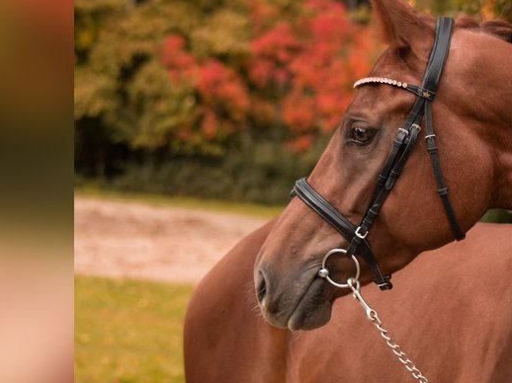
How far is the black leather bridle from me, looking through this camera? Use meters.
3.14 m.
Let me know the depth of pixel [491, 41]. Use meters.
3.23 m.
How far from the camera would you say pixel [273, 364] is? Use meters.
4.13 m.
